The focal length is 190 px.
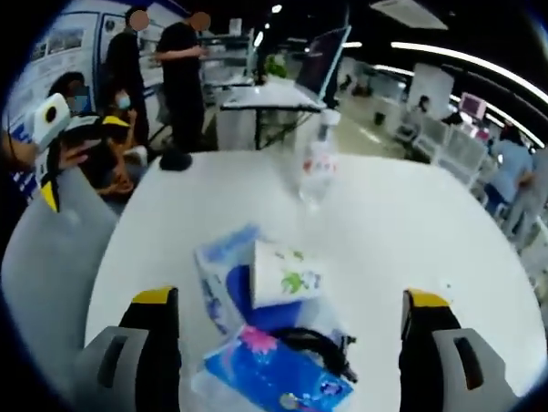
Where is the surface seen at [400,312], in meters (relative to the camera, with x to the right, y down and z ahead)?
(0.180, 0.155, 0.205)

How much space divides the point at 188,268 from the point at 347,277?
229mm

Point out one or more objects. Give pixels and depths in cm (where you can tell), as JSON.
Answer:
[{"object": "bottle", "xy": [320, 162], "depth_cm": 30.5}, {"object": "tissue pack", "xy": [279, 380]}, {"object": "black cord", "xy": [320, 345]}, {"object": "packet", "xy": [219, 267], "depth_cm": 24.6}, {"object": "cup", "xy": [283, 274], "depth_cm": 17.7}]

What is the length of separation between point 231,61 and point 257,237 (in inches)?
173.98

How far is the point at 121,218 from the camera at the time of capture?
11.80 inches

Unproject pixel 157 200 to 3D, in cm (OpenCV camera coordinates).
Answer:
(-24.3, -1.2, 34.8)

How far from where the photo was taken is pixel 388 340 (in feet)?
0.575

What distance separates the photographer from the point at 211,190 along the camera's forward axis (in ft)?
1.255

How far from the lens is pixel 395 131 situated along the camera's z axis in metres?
2.829

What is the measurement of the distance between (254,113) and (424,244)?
162.8 centimetres

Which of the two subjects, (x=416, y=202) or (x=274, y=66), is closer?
(x=416, y=202)

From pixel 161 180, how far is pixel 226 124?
4.794ft

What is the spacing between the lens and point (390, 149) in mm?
2748

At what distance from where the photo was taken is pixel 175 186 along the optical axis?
1.262 ft

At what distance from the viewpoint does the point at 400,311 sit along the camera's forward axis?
0.676ft

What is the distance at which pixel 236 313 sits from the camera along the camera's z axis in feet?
0.663
